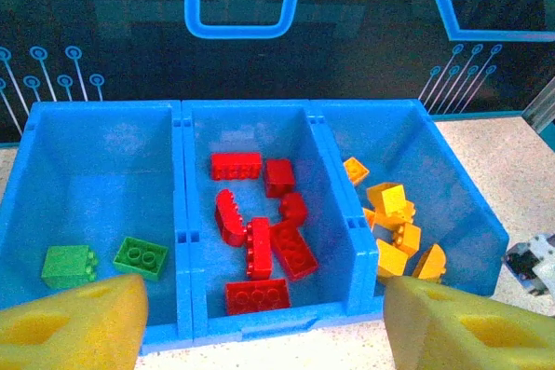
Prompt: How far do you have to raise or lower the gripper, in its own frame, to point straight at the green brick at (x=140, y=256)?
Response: down: 0.185m

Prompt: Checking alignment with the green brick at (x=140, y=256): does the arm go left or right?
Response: left

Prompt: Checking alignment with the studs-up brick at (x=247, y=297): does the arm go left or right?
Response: left

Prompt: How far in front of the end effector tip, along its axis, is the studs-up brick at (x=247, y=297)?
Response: approximately 0.193m

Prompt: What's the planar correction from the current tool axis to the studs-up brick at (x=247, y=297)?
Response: left: 0.017m, down: 0.212m

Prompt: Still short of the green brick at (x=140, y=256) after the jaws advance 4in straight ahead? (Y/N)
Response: Y

